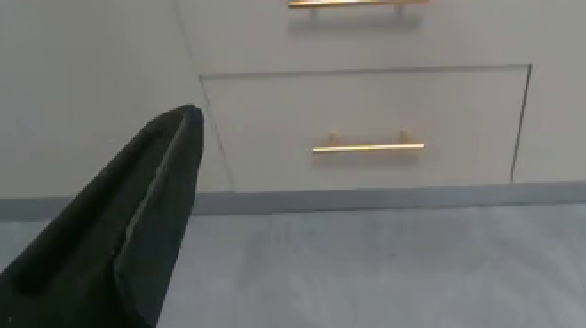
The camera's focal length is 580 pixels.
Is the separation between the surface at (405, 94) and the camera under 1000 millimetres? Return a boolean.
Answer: True
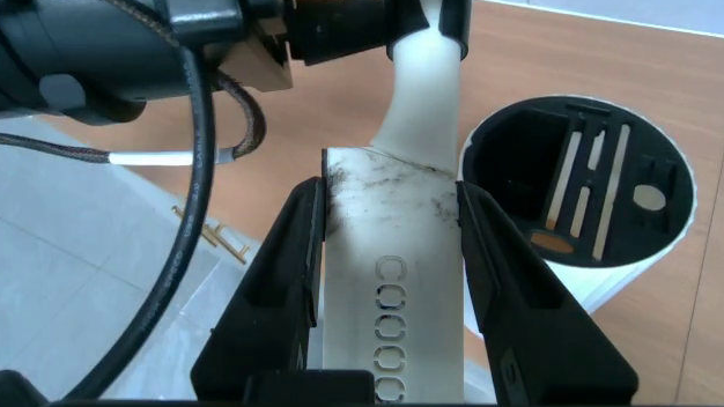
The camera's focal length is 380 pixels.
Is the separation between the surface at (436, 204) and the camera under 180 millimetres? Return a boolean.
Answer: True
